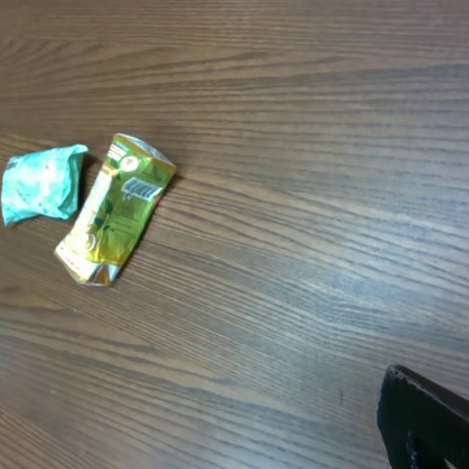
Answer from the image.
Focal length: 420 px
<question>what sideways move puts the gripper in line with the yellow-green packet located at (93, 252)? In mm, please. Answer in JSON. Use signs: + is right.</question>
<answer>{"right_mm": -70}</answer>
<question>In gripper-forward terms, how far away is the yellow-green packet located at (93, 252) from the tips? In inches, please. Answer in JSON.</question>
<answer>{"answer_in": 10.1}</answer>
